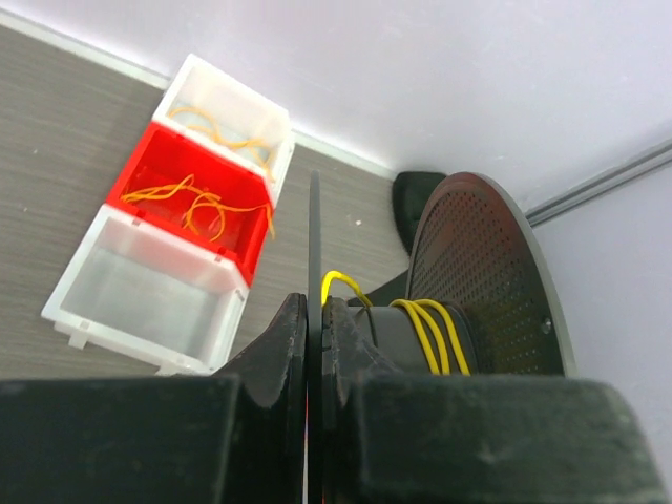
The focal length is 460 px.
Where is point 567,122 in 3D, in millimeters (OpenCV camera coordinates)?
(360, -202, 718)

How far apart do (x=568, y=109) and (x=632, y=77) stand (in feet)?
0.28

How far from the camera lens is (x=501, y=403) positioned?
3.3 cm

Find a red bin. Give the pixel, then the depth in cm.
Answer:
(191, 201), 56.5 cm

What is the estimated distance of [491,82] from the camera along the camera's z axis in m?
0.65

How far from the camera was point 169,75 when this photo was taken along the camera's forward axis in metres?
0.62

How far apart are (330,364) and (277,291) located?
0.51 meters

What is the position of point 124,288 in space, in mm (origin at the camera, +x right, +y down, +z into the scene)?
(-231, 39, 485)

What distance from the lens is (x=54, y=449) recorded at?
1.19 inches

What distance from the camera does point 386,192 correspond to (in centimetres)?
78.2

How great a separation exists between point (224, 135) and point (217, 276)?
0.777ft

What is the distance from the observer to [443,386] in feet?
0.11

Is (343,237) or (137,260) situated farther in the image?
(343,237)

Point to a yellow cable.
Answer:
(432,334)

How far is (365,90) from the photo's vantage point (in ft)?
2.18

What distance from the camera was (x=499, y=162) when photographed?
810 mm

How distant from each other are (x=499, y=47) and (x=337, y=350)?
0.62 meters

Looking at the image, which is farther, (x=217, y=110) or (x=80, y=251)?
(x=217, y=110)

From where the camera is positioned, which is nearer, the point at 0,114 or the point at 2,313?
the point at 2,313
